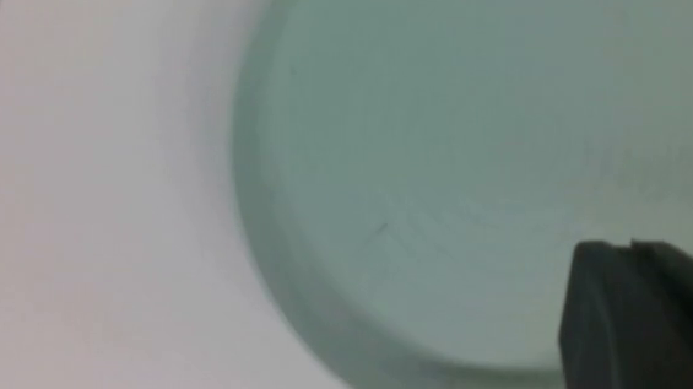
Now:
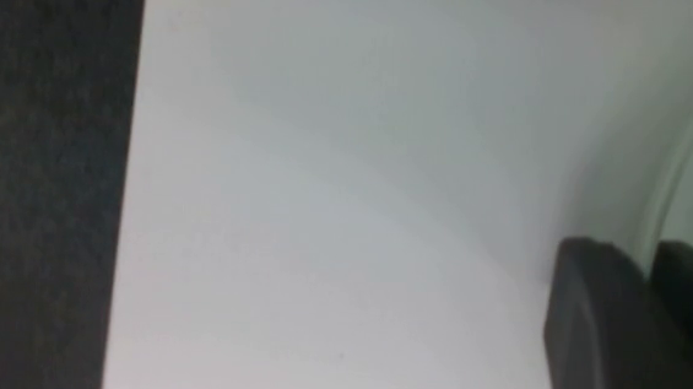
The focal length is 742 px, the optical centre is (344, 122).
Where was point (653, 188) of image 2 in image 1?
[281, 24]
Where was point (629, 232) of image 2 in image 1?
[271, 49]
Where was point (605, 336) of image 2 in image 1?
on the gripper
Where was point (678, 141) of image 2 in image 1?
out of view
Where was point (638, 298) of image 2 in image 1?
on the gripper
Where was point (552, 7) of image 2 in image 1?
out of view
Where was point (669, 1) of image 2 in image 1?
out of view
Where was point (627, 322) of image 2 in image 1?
on the gripper
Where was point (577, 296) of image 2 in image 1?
on the gripper
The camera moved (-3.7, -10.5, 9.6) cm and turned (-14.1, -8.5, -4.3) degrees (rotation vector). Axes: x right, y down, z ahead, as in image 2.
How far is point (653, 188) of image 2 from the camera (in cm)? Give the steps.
Match in image 1: (281, 24)
Lens distortion: small
Corrected for the turn = (281, 24) rotated by (14.1, 8.5, 4.3) degrees = (406, -173)
Disparity in y = -173 - 188 = -361 px
Pixels from centre = -173 - 122 = -295 px
Depth = (focal length × move down - pixels from centre × move ahead) / disparity = (742 × (-10.5) - (-295) × 9.6) / (-361) = (-7791 - (-2832)) / (-361) = -4959 / (-361) = 13.7 cm
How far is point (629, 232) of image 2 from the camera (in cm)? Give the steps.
Match in image 1: (271, 49)
Lens distortion: small
Corrected for the turn = (271, 49) rotated by (14.1, 8.5, 4.3) degrees = (394, -145)
Disparity in y = -145 - 232 = -377 px
Pixels from centre = -145 - 122 = -267 px
Depth = (focal length × move down - pixels from centre × move ahead) / disparity = (742 × (-10.5) - (-267) × 9.6) / (-377) = (-7791 - (-2563.2)) / (-377) = -5227.8 / (-377) = 13.9 cm
